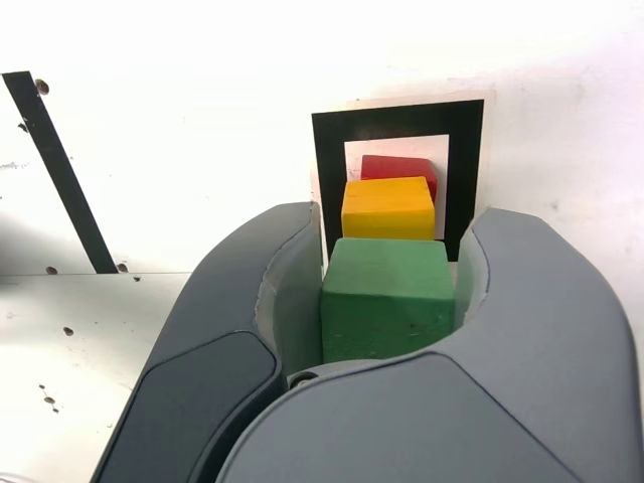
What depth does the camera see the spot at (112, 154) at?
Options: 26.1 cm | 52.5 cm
26.1 cm
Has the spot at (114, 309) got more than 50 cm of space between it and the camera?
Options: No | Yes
No
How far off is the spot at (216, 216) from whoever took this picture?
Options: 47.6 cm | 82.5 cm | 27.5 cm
27.5 cm
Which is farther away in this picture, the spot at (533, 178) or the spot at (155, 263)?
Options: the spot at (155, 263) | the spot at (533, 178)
the spot at (155, 263)
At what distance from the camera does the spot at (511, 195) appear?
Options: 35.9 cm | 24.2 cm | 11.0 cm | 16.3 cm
24.2 cm
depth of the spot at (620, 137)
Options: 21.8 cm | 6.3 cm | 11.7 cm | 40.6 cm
21.8 cm
